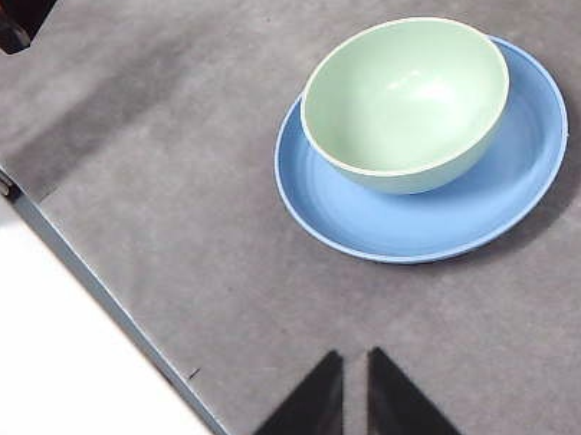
Q: From where this photo was taken, how far away is the blue plate located at (522, 161) in inches?
A: Roughly 16.2 inches.
Q: Distance from the blue plate located at (522, 161) to the surface at (577, 83) in inches?
A: I get 3.3 inches.
Q: Camera-wise, the surface at (272, 292) or the surface at (108, 152), which is closer?
A: It looks like the surface at (272, 292) is nearer.
Q: The green bowl located at (407, 102) nearer to the lens than the surface at (16, 129)? Reply YES or NO.
A: YES
Q: How far away from the viewer does the surface at (577, 83) sit in inches?
A: Looks like 17.4 inches.
Q: Tell me the distance between the surface at (16, 129) and the green bowl located at (407, 102). Use inches.
A: About 13.9 inches apart.
Q: Distance of the surface at (380, 249) from the lens in inches?
A: 16.0 inches or so.
Q: camera to the surface at (499, 170) distance pls
Use inches.
A: Depth: 16.3 inches.
